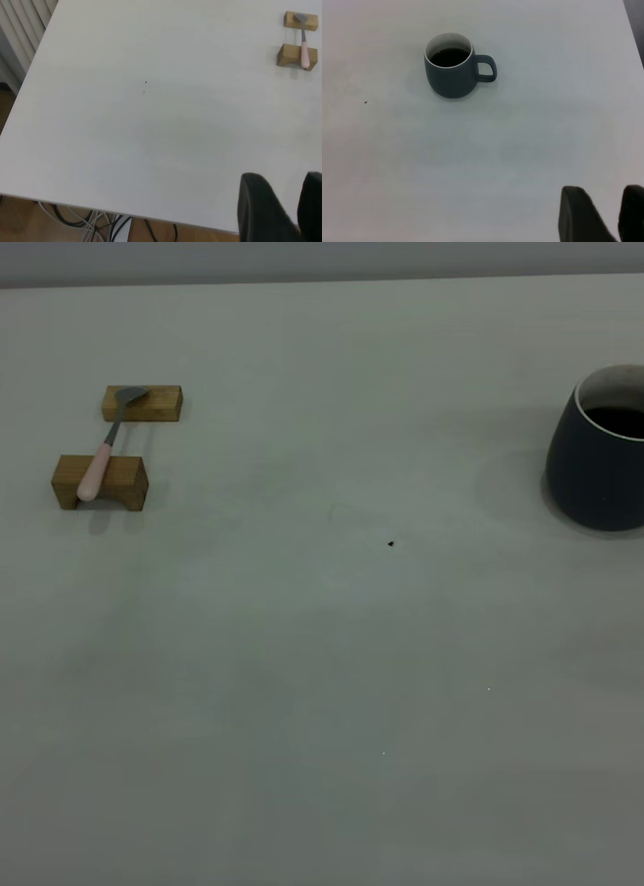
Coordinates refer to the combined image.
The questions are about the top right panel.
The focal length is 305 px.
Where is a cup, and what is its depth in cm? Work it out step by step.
Pixel: (450, 75)
Edges: (442, 34), (471, 91)
Apparent size = √((471 - 442)² + (91 - 34)²) = 64 px
Physical size ≈ 11.5 cm
Distance from the camera = focal length · physical size / apparent size = 305 · 11.5 / 64 = 54.8 cm
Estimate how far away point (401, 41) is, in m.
0.662
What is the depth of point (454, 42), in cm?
55.1
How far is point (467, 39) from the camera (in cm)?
52.9
